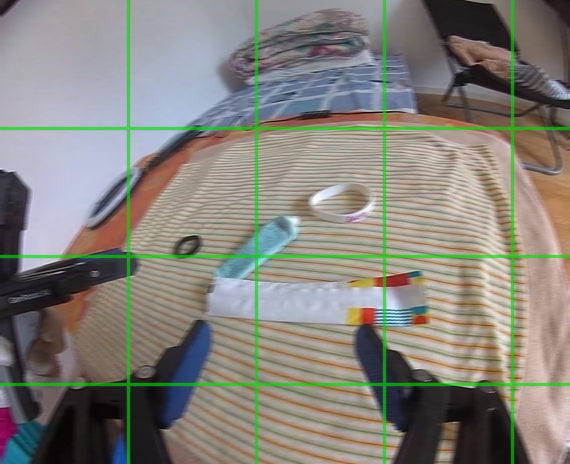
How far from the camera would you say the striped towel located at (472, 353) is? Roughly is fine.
About 127 millimetres.
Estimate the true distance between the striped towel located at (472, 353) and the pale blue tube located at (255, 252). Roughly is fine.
About 219 millimetres.
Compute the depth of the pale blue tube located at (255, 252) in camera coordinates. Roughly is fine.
About 248 millimetres.
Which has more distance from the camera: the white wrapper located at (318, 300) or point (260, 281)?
Point (260, 281).
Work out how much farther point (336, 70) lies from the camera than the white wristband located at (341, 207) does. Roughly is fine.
About 716 millimetres.
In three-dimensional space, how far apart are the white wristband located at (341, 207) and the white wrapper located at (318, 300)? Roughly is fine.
About 116 millimetres.
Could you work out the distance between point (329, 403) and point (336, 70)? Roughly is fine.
About 1251 millimetres.
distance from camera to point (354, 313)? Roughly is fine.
About 174 millimetres.
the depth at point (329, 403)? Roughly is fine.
About 141 millimetres.
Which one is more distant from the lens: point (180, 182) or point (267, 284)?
Point (180, 182).
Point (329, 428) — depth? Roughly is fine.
About 129 millimetres.
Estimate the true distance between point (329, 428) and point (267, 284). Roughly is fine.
About 134 millimetres.
